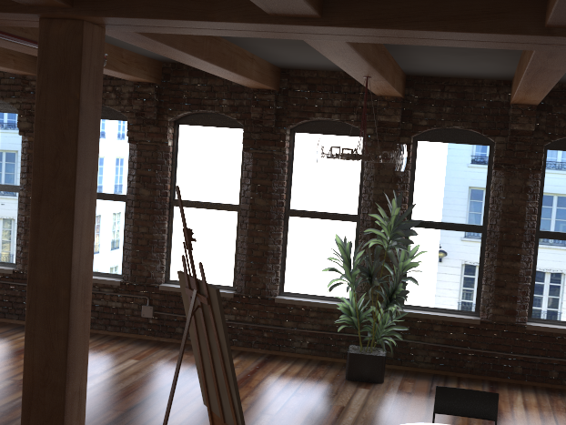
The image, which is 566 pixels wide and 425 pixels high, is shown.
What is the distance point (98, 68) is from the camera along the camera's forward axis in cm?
510

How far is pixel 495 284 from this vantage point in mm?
9015

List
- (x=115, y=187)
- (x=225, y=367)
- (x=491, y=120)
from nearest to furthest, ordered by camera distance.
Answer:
(x=225, y=367)
(x=491, y=120)
(x=115, y=187)

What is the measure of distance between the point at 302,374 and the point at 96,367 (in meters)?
2.20

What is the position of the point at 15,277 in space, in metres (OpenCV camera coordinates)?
(-3.41, 0.82, 10.45)

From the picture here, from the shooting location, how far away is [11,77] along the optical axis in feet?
33.7

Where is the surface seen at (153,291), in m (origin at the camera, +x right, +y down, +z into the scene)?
(-1.59, 0.98, 10.02)

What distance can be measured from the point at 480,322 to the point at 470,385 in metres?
0.73

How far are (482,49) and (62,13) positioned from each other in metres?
3.59

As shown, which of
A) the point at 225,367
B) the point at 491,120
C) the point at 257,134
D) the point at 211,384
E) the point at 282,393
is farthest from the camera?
the point at 257,134

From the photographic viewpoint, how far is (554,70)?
573 cm

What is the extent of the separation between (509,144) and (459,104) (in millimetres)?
709

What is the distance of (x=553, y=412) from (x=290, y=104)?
446 cm

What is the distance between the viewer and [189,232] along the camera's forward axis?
4.94m

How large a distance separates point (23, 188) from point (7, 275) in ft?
3.69

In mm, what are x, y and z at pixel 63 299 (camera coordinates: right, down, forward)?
(-1337, 534, 4987)

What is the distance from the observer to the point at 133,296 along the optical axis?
10046 mm

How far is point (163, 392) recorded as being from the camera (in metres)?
7.87

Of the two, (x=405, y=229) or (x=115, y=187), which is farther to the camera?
(x=115, y=187)

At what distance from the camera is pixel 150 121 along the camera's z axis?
9.81 m

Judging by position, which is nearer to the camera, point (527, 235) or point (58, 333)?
point (58, 333)

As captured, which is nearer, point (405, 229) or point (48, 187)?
point (48, 187)

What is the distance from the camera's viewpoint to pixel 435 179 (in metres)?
9.32
